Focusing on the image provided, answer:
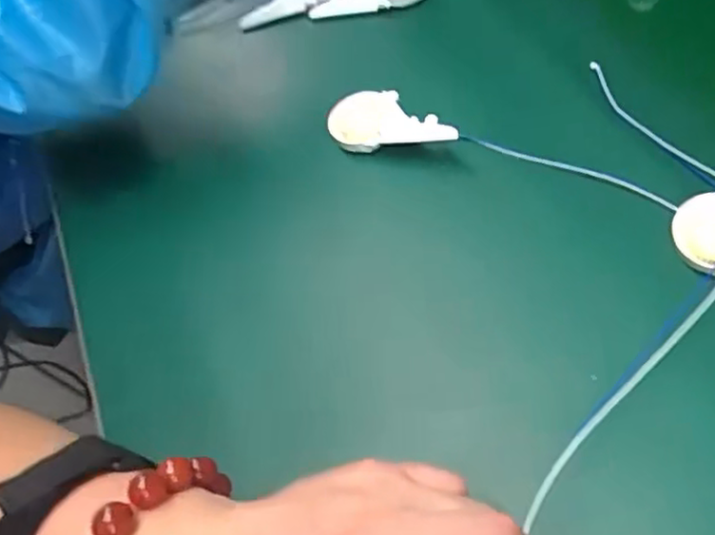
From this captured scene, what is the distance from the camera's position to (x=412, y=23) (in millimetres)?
524

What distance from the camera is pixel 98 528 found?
0.261 m

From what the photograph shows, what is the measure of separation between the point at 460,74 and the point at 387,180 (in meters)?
0.101

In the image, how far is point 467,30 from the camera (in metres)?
0.510

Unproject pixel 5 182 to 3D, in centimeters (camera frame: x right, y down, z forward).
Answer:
(-28.6, -7.3, 60.7)

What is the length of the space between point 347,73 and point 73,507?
0.368 metres

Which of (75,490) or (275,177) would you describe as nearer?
(75,490)

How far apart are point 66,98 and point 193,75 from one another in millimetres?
144

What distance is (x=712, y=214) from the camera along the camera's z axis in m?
0.333

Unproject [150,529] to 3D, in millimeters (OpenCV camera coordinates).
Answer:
(-72, 94, 268)

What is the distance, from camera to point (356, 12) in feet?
1.727

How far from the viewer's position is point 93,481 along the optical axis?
0.292m

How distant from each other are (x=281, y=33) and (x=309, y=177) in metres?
0.117

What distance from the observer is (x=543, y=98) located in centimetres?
47.2

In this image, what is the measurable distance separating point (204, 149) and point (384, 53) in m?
0.165

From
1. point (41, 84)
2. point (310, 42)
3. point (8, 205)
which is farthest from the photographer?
point (8, 205)

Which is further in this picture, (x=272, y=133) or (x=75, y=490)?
(x=272, y=133)

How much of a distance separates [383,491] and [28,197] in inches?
19.67

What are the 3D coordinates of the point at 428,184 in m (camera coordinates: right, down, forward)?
(0.055, -0.063, 0.507)

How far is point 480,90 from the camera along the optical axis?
1.634 ft

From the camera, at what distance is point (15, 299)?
745 mm

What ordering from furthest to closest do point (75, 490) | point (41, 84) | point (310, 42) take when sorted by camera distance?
point (310, 42) → point (41, 84) → point (75, 490)
